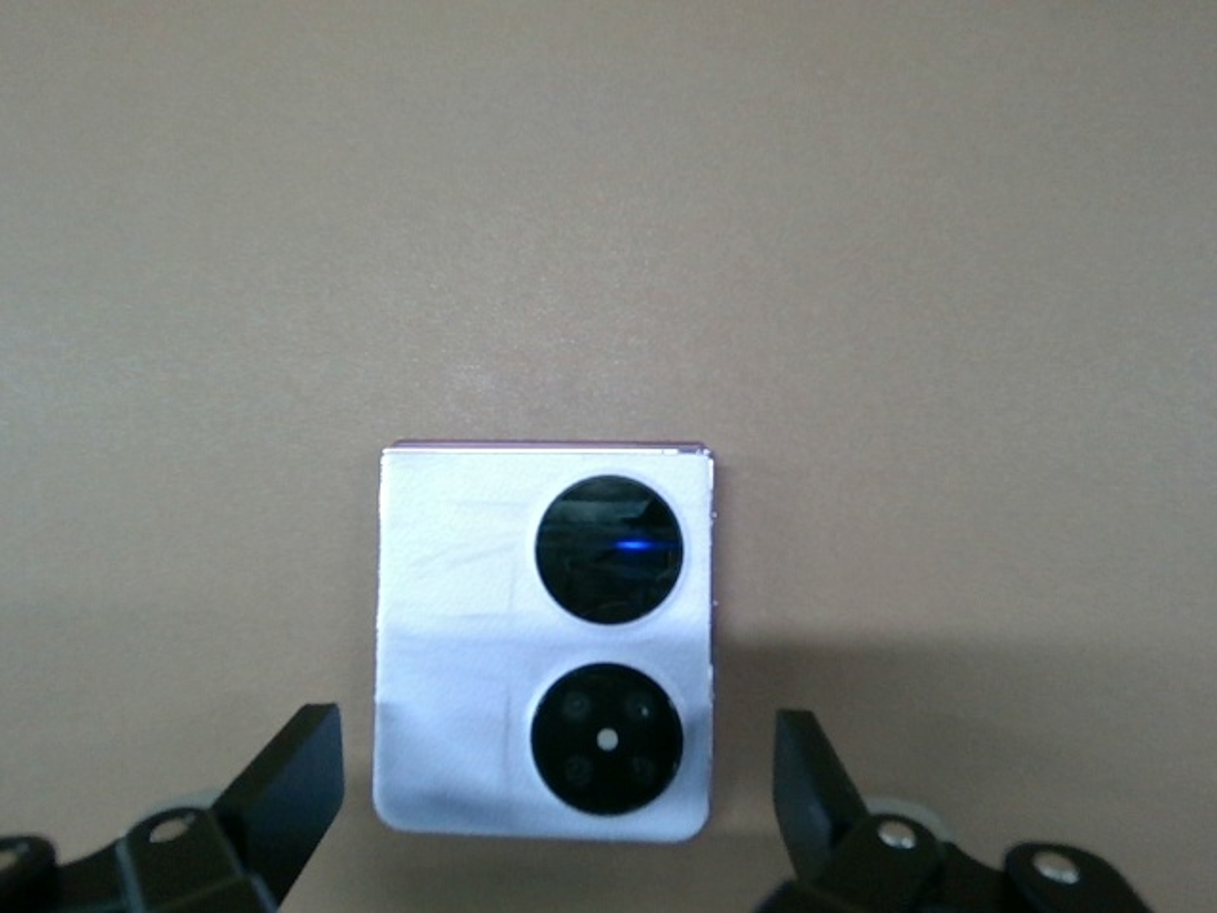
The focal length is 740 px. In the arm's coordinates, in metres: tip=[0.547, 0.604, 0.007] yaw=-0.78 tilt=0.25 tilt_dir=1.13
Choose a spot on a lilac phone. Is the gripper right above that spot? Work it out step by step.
Lilac phone: pixel (546, 641)
Where the gripper would land: (564, 727)
Offset right in the image: about -0.001 m
Offset up in the image: about 0.021 m
Image right, in the arm's axes = (cos(yaw), sin(yaw)) = (cos(-0.78), sin(-0.78)) = (0.711, -0.703)
Image up, in the arm's axes = (-sin(yaw), cos(yaw)) = (0.703, 0.711)
Move = offset right * image right + offset up * image up = -0.001 * (0.711, -0.703) + 0.021 * (0.703, 0.711) = (0.014, 0.016) m
Target = tip + move = (0.547, 0.604) + (0.014, 0.016) = (0.561, 0.620) m
Distance to move = sqrt(0.014^2 + 0.016^2) = 0.021 m
Lined up (within 0.02 m)? 0.021 >= 0.02, so no
